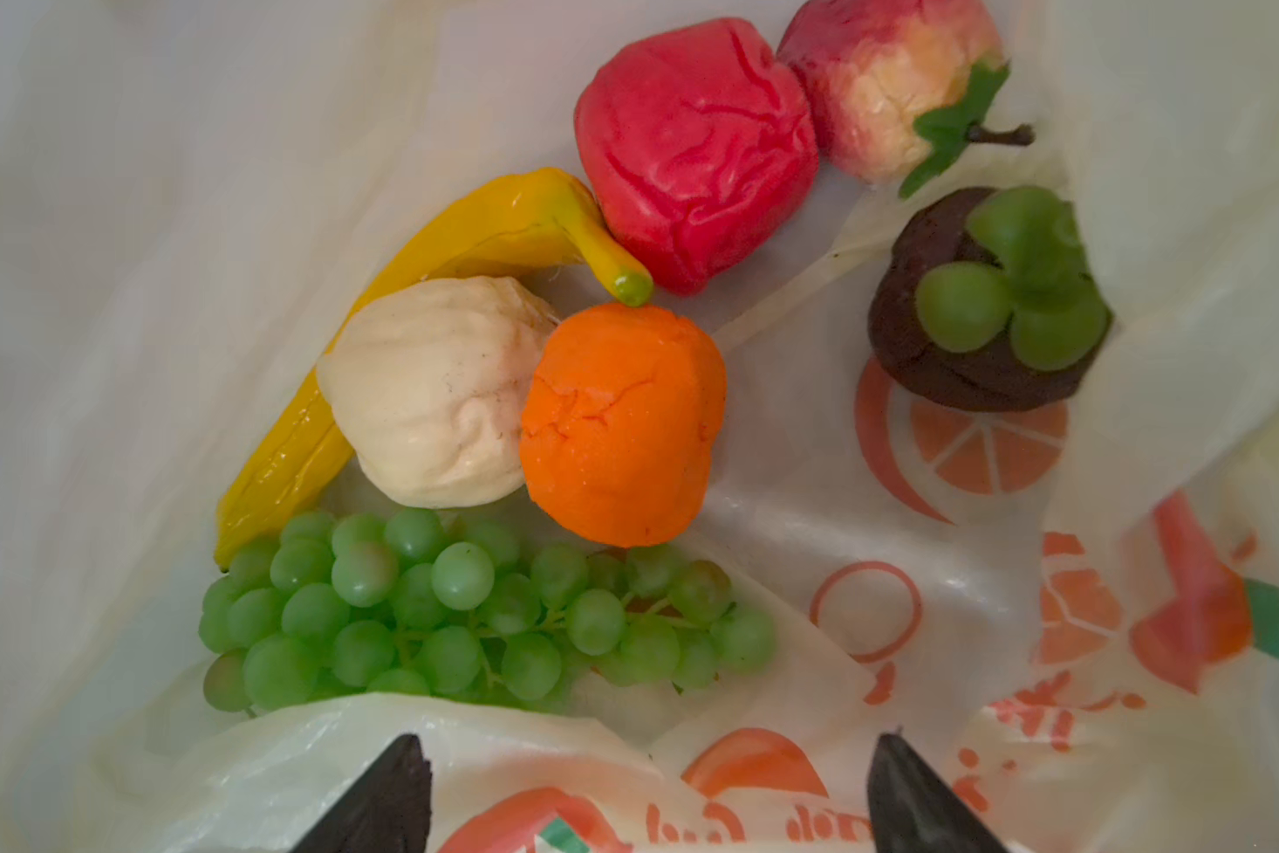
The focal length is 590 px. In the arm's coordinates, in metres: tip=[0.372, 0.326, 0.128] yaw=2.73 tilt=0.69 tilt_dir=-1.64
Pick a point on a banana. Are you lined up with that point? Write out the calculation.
Banana: at (490, 230)
Spot straight below the gripper: (732, 650)
Offset right in the image ~ -0.077 m
Offset up in the image ~ 0.128 m
Image right, in the arm's axes = (cos(yaw), sin(yaw)) = (cos(2.73), sin(2.73)) = (-0.916, 0.400)
Image up, in the arm's axes = (-sin(yaw), cos(yaw)) = (-0.400, -0.916)
Move = offset right * image right + offset up * image up = -0.077 * (-0.916, 0.400) + 0.128 * (-0.400, -0.916) = (0.019, -0.148) m
Target = tip + move = (0.372, 0.326) + (0.019, -0.148) = (0.391, 0.178) m
Length of the move = sqrt(0.019**2 + (-0.148)**2) = 0.149 m
Lined up (within 0.02 m)? 0.149 >= 0.02, so no
